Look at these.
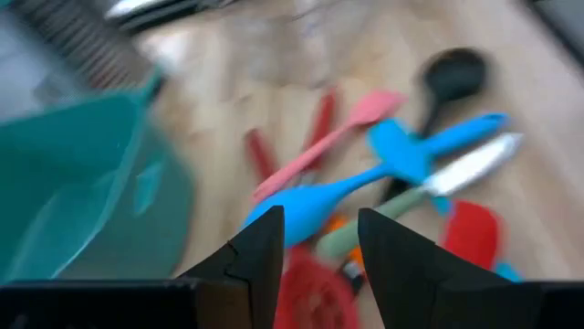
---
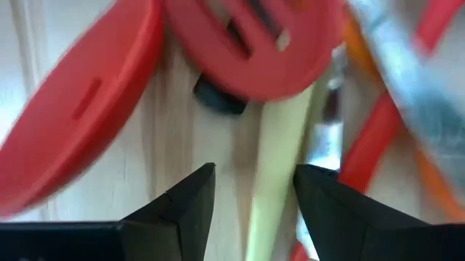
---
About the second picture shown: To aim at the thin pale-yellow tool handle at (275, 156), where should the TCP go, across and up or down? 0.3 in to the right and 0.4 in up, roughly.
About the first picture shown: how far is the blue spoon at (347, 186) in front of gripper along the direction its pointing Something like 6.2 in.
